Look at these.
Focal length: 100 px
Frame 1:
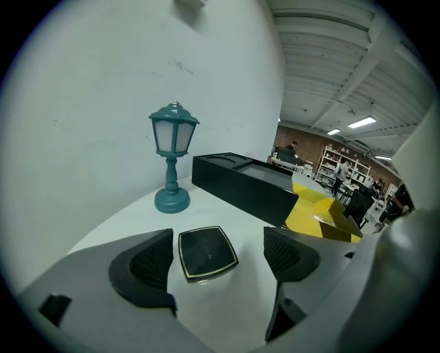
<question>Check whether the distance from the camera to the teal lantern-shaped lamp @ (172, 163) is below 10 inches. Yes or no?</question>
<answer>yes</answer>
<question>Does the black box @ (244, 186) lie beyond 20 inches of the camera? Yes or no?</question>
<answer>no</answer>
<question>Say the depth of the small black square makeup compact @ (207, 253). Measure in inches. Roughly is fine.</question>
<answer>approx. 4 inches</answer>
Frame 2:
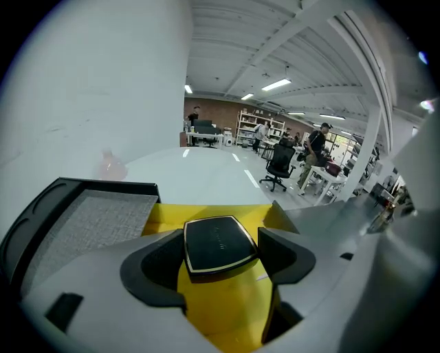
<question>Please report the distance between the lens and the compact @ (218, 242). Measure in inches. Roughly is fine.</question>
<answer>approx. 4 inches</answer>
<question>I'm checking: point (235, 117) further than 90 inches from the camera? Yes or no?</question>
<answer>yes</answer>
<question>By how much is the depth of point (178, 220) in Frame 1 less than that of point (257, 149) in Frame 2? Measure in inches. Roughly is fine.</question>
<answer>181 inches</answer>
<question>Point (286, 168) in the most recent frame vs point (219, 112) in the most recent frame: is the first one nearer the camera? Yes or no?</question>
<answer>yes</answer>
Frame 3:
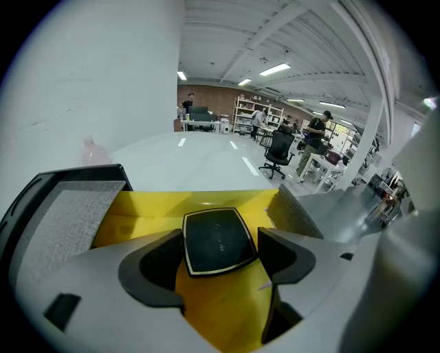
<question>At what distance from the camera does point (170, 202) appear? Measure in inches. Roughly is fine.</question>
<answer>approx. 4 inches</answer>
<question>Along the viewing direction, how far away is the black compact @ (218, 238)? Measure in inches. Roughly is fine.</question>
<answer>approx. 4 inches</answer>
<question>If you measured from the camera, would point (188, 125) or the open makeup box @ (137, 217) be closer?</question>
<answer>the open makeup box @ (137, 217)</answer>
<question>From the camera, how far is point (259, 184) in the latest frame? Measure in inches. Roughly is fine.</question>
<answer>approx. 9 inches</answer>
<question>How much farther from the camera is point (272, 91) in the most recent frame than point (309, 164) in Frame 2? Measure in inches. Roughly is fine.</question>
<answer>76 inches</answer>
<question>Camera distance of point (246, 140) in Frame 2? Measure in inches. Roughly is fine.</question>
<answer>approx. 212 inches</answer>
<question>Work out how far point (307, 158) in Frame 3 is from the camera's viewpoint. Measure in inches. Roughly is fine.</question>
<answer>approx. 80 inches</answer>
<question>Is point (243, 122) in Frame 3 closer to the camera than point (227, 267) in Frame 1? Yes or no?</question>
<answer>no</answer>
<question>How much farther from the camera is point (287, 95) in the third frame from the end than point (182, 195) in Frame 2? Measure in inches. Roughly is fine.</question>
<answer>83 inches</answer>
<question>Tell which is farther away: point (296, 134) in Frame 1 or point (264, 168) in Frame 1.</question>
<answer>point (296, 134) in Frame 1</answer>
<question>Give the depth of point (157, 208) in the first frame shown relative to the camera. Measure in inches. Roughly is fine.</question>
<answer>approx. 7 inches</answer>
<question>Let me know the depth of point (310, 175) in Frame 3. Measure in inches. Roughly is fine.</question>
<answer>approx. 102 inches</answer>
